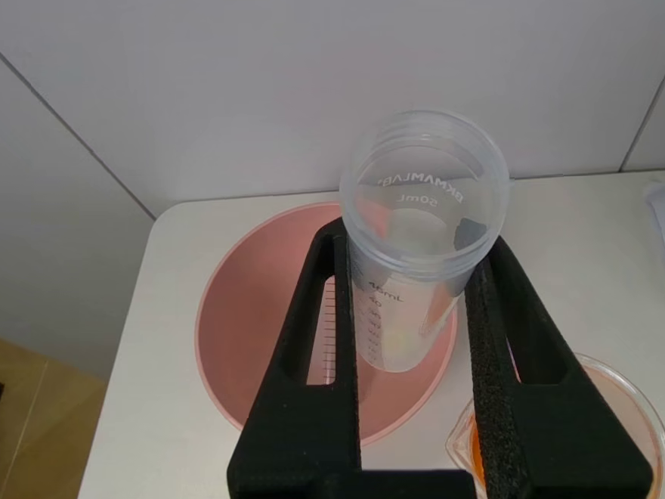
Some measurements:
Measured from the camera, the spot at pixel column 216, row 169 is 39.3 centimetres away.
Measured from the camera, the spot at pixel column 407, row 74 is 30.0 centimetres away.
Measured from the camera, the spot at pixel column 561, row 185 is 36.8 centimetres away.
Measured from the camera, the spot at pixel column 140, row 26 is 28.3 centimetres away.
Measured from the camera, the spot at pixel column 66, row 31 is 28.8 centimetres away.
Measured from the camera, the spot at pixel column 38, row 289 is 62.1 centimetres away.
